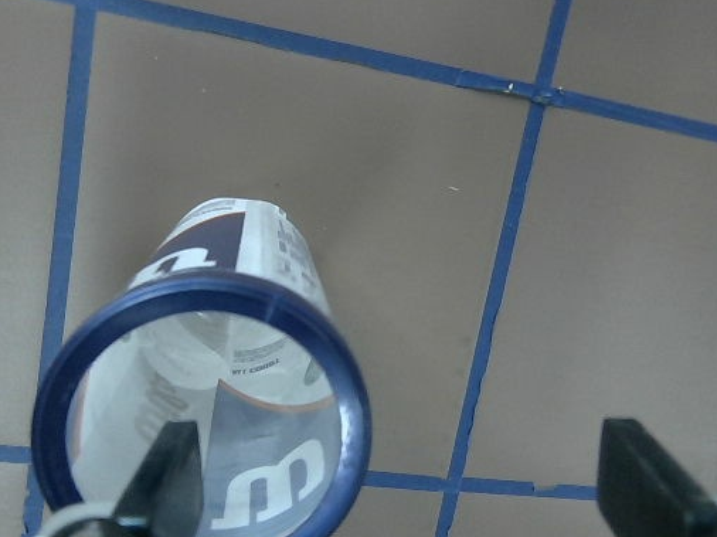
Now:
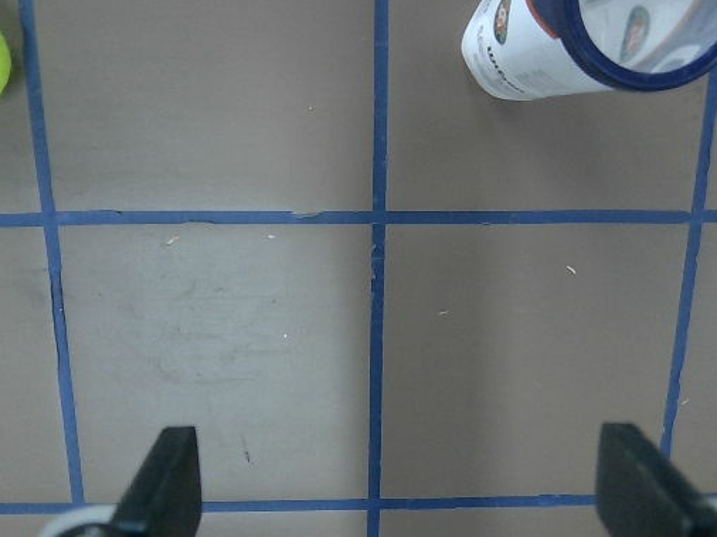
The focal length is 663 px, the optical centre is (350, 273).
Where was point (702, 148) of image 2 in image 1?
[465, 407]
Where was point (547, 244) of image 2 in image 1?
hidden
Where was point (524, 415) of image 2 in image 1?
out of view
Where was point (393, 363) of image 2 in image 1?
out of view
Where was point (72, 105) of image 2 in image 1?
out of view
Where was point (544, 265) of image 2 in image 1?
hidden
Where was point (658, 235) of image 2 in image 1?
[405, 504]
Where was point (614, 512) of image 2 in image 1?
on the gripper
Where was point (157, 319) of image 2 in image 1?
out of view
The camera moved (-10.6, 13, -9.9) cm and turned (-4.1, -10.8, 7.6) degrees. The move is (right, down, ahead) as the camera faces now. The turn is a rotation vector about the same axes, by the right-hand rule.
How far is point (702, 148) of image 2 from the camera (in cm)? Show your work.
Same point in image 1: (465, 407)
Lens distortion: small
Corrected for the turn = (465, 407) rotated by (4.1, 10.8, -7.6) degrees = (612, 339)
Disparity in y = 339 − 148 = 191 px
Pixels from centre = 339 − 273 = 66 px
Depth = (focal length × move down − pixels from centre × move ahead) / disparity = (663 × 13 − 66 × (-9.9)) / 191 = (8619 − (-653.4)) / 191 = 9272.4 / 191 = 48.5 cm
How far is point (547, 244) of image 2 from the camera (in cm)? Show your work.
Same point in image 1: hidden, so can't triangulate
Estimated depth ≈ 49.6 cm
